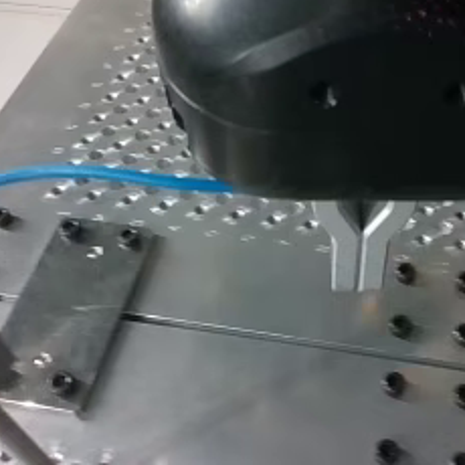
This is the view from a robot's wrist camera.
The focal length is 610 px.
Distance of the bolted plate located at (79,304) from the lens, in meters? about 0.290 m
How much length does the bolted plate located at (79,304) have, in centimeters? about 9.5 cm
